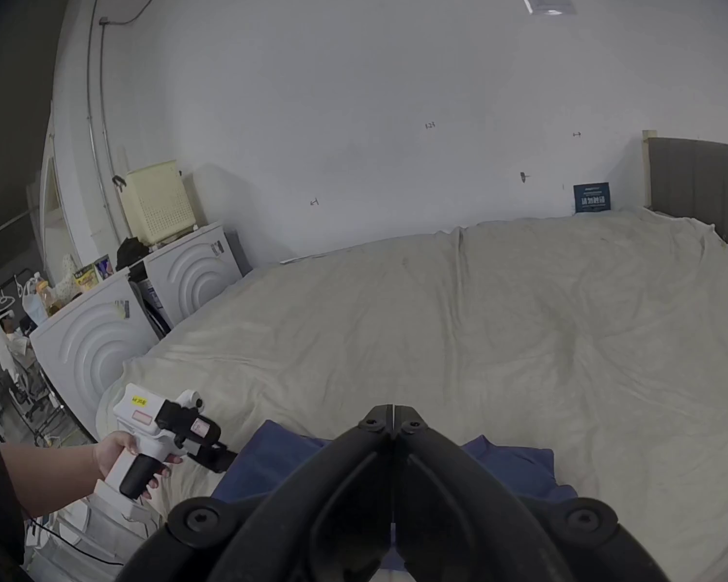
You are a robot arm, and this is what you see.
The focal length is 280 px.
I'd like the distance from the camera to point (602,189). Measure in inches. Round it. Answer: 32 in from the camera.
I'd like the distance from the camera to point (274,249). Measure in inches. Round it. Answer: 62 in from the camera.
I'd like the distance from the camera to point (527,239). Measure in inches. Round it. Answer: 30 in from the camera.
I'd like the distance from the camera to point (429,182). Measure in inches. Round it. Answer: 43 in from the camera.
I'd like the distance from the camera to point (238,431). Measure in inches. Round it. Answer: 16 in from the camera.
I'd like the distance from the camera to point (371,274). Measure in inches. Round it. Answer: 34 in from the camera.
